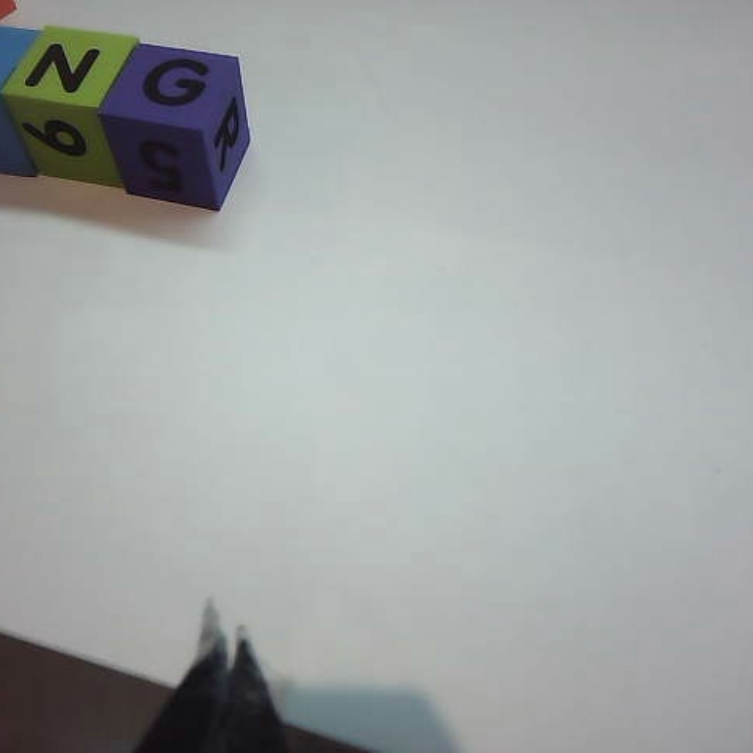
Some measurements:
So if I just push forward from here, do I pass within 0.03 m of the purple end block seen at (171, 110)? no
